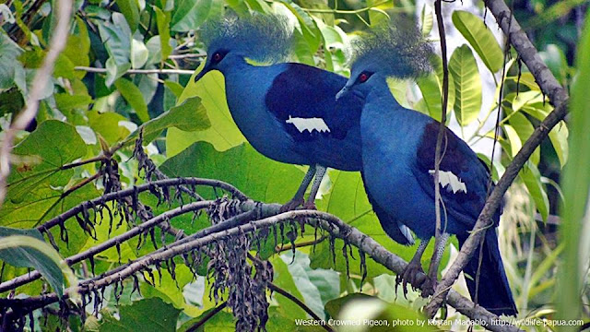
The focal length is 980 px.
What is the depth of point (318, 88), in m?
2.20
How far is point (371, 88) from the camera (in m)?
2.12
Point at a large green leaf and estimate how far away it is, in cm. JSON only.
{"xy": [237, 170], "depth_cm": 224.1}
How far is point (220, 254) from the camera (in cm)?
196.3
